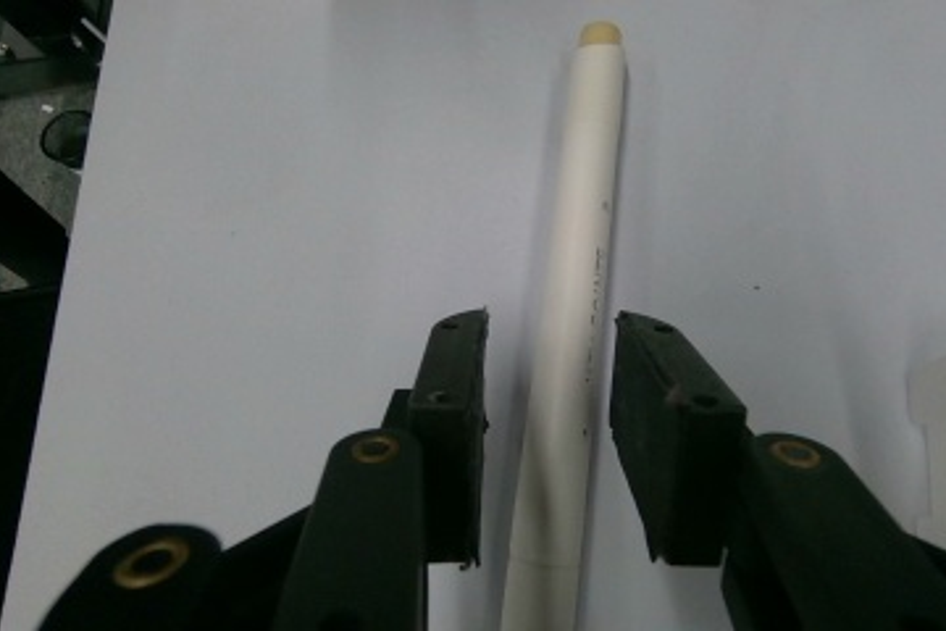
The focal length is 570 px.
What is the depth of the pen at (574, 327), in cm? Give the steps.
Physical size: about 1.2 cm
Endpoints: (539, 324), (600, 330)
Apparent size = sqrt((600 - 539)^2 + (330 - 324)^2) = 61 px
Depth = focal length * physical size / apparent size = 570 * 1.2 / 61 = 11.2 cm
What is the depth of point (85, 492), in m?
0.122
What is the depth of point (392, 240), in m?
0.134
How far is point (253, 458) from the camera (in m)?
0.122
